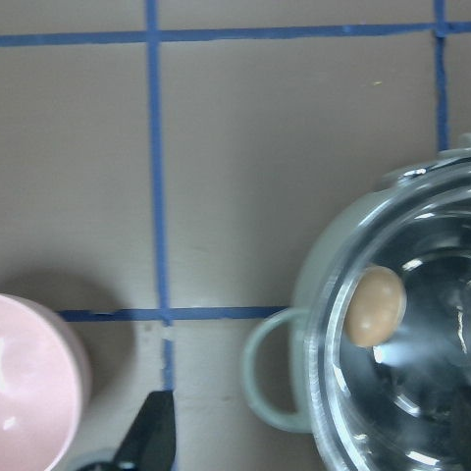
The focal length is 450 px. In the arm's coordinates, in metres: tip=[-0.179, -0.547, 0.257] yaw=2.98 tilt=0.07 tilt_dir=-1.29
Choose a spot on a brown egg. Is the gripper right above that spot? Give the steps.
Brown egg: pixel (375, 311)
Going straight down, the gripper lands at: (300, 319)
Gap right in the picture: about 0.056 m
Gap up in the picture: about -0.005 m
Picture right, in the arm's axes = (cos(yaw), sin(yaw)) = (cos(2.98), sin(2.98)) = (-0.987, 0.161)
Picture up, in the arm's axes = (-sin(yaw), cos(yaw)) = (-0.161, -0.987)
Move = gap right * picture right + gap up * picture up = 0.056 * (-0.987, 0.161) + (-0.005) * (-0.161, -0.987) = (-0.054, 0.014) m
Goal = tip + move = (-0.179, -0.547) + (-0.054, 0.014) = (-0.233, -0.533) m
Length of the move = sqrt((-0.054)^2 + 0.014^2) = 0.056 m
Lined up (within 0.02 m)? 0.056 >= 0.02, so no
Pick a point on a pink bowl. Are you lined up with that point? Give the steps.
Pink bowl: pixel (24, 380)
Going straight down, the gripper lands at: (300, 319)
Gap right in the picture: about -0.240 m
Gap up in the picture: about -0.074 m
Picture right, in the arm's axes = (cos(yaw), sin(yaw)) = (cos(2.98), sin(2.98)) = (-0.987, 0.161)
Picture up, in the arm's axes = (-sin(yaw), cos(yaw)) = (-0.161, -0.987)
Move = gap right * picture right + gap up * picture up = -0.240 * (-0.987, 0.161) + (-0.074) * (-0.161, -0.987) = (0.249, 0.034) m
Goal = tip + move = (-0.179, -0.547) + (0.249, 0.034) = (0.070, -0.513) m
Length of the move = sqrt(0.249^2 + 0.034^2) = 0.251 m
Lined up (within 0.02 m)? 0.251 >= 0.02, so no
